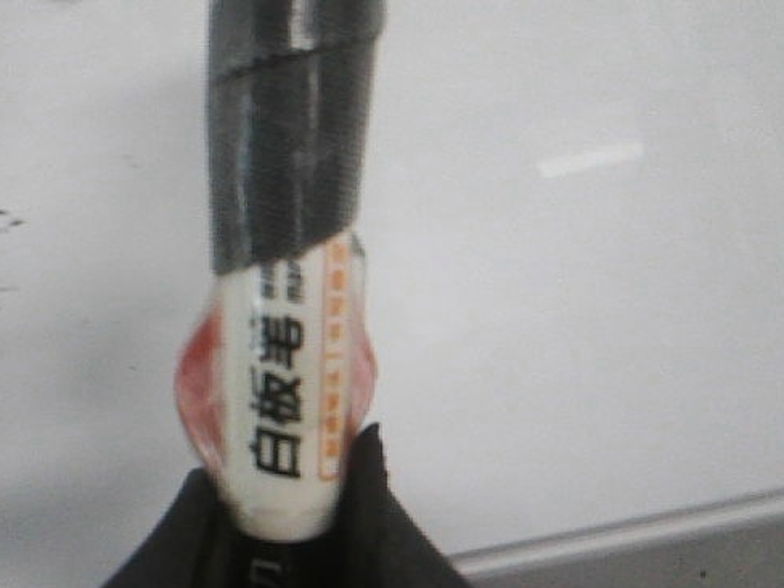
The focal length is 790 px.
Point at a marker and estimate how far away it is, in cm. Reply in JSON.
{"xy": [275, 376], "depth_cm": 9.4}
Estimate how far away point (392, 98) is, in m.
0.169
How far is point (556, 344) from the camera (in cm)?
22.4
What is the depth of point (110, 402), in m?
0.225
